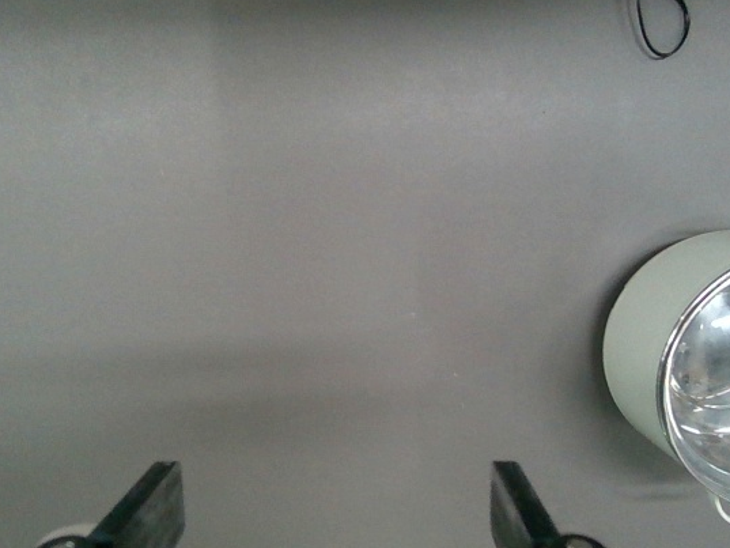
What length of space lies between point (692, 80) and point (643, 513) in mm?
490

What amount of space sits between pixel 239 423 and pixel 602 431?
1.380 ft

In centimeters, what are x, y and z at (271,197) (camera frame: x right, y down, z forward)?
(-10.0, -8.0, 56.2)

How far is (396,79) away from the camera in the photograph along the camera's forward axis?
54.4 cm

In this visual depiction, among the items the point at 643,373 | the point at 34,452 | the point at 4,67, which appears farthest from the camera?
the point at 34,452

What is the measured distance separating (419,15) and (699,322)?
1.380 feet

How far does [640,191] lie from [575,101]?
11.8cm

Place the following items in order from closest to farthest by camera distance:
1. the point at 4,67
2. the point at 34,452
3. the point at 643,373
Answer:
the point at 643,373
the point at 4,67
the point at 34,452

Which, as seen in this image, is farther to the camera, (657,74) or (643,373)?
(657,74)

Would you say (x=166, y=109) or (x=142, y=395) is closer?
(x=166, y=109)

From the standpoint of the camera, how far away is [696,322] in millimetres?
534

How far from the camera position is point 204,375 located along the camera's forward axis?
1.941 ft

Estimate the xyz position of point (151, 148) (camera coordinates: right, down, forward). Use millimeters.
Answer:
(-224, -131, 554)

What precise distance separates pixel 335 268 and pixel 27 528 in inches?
19.45

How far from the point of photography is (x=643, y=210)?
0.563 m

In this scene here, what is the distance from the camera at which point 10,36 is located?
0.537m

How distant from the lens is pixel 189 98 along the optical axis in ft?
1.793

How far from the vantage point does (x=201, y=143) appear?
0.553 metres

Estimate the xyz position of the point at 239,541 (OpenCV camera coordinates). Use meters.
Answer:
(-0.153, 0.327, 0.625)

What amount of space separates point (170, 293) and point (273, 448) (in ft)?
0.701

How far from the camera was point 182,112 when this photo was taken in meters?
0.548

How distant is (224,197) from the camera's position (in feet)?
1.843
